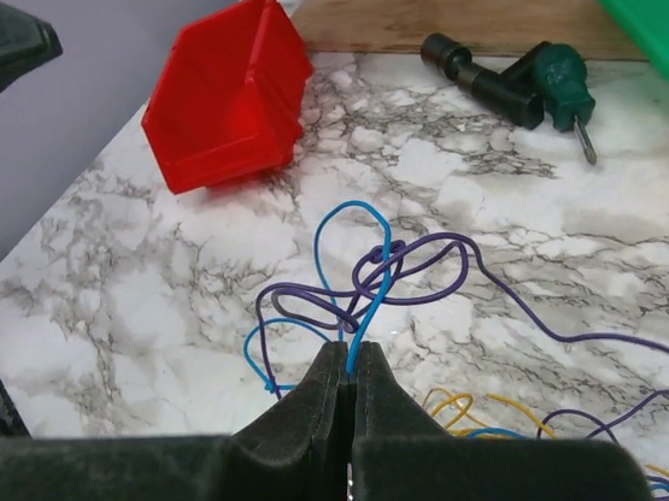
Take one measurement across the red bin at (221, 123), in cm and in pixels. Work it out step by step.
Real size ≈ 17.4 cm
Edge pixels: (145, 132), (309, 63)
Size in pixels = √((309 - 145)² + (132 - 63)²) = 178 px
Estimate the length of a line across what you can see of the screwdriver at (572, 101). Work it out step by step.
Real size ≈ 8.0 cm
Edge pixels: (546, 45), (595, 149)
Size in pixels = √((595 - 546)² + (149 - 45)²) = 115 px
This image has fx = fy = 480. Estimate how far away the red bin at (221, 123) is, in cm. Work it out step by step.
Depth = focal length × real size / size in pixels = 480 × 17.4 / 178 = 46.9 cm
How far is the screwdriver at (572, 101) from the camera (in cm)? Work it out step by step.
Depth = focal length × real size / size in pixels = 480 × 8.0 / 115 = 33.4 cm
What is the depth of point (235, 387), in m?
0.332
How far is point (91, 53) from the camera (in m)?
0.604
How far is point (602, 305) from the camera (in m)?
0.257
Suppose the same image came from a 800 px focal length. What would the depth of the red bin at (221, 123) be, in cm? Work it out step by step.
Depth = focal length × real size / size in pixels = 800 × 17.4 / 178 = 78.2 cm
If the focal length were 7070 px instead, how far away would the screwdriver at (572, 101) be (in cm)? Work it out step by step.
Depth = focal length × real size / size in pixels = 7070 × 8.0 / 115 = 491.8 cm
